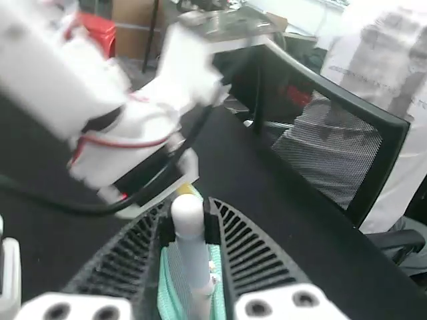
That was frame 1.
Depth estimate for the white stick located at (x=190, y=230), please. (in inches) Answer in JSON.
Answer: {"estimate_in": 4.7}
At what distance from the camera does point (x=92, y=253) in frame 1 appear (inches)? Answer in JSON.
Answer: {"estimate_in": 12.7}
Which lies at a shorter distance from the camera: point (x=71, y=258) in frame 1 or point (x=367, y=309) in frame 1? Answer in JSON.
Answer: {"estimate": "point (x=71, y=258) in frame 1"}
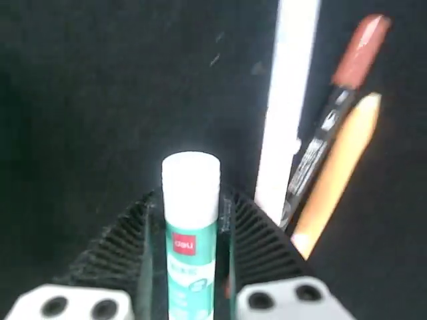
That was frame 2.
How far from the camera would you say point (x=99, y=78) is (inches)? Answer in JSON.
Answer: {"estimate_in": 4.8}
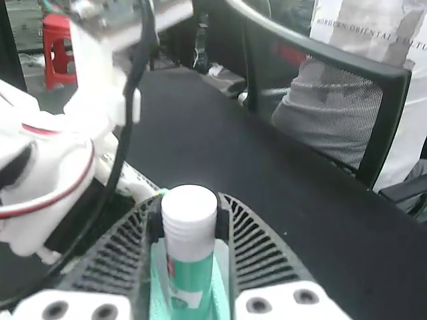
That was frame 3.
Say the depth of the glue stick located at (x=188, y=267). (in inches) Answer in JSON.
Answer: {"estimate_in": 5.1}
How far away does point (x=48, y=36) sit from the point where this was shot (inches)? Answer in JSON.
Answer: {"estimate_in": 56.6}
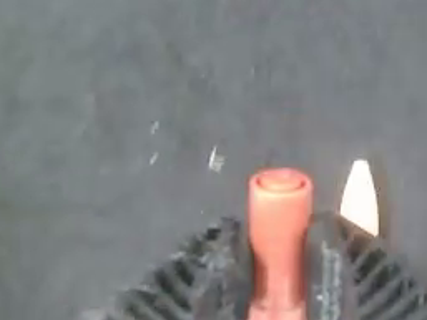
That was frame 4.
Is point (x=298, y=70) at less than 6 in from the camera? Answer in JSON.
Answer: {"estimate": false}
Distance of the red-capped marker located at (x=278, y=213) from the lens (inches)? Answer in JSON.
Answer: {"estimate_in": 4.9}
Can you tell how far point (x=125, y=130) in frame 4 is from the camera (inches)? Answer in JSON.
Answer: {"estimate_in": 8.6}
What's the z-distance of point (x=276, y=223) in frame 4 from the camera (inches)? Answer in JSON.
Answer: {"estimate_in": 4.9}
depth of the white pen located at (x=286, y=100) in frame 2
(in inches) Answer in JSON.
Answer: {"estimate_in": 4.5}
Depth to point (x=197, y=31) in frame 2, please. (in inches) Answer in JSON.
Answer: {"estimate_in": 4.6}
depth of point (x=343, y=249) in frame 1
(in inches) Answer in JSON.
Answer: {"estimate_in": 17.8}
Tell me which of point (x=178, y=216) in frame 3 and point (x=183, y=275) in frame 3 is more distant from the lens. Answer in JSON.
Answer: {"estimate": "point (x=183, y=275) in frame 3"}
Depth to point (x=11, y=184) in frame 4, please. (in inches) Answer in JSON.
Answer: {"estimate_in": 8.9}
